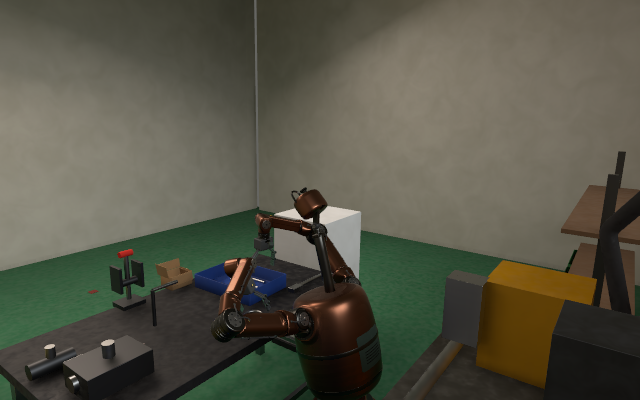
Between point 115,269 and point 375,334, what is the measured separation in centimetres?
146.9

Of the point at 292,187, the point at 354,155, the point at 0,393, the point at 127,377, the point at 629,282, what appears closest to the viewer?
the point at 127,377

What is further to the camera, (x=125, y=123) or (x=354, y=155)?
(x=354, y=155)

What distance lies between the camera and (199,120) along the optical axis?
7152mm

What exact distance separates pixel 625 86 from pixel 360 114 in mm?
3405

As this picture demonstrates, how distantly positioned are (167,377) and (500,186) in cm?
501.6

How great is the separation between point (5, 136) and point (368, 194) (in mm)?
4875

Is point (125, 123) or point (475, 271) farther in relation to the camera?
point (125, 123)

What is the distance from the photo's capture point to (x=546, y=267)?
551.5 cm

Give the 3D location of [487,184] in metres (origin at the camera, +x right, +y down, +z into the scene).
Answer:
(2.264, -0.210, 5.794)

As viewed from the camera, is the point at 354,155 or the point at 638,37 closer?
the point at 638,37

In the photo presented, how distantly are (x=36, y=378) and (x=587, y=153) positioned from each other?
559.5 cm

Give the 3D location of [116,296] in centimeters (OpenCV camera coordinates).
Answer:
(-212.4, 100.7, 447.3)

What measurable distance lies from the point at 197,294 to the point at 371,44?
5045 mm

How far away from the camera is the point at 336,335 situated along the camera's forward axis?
190.2cm

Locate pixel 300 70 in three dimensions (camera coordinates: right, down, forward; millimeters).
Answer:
(-332, -2207, 7304)

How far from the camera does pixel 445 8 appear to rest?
575.1cm

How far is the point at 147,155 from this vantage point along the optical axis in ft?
21.20

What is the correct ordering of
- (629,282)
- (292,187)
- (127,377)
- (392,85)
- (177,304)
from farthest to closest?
(292,187) > (392,85) > (629,282) > (177,304) > (127,377)

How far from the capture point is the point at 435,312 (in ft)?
13.88

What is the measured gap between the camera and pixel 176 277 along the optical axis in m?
2.70

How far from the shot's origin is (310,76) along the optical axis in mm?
7203

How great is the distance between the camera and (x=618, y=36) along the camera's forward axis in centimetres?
472.5
